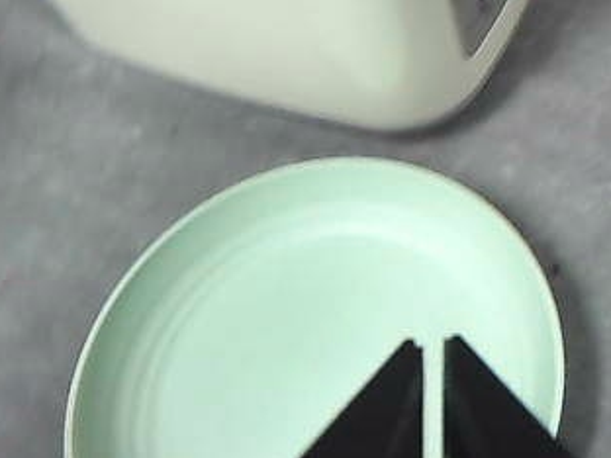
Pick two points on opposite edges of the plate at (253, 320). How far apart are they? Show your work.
Real span ~ 19.9 cm
Edge pixels: (65, 438), (529, 254)
Span in the image = sqrt((529 - 65)**2 + (438 - 254)**2) = 499 px
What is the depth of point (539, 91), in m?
0.441
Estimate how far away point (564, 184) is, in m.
0.408
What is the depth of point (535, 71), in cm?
44.9
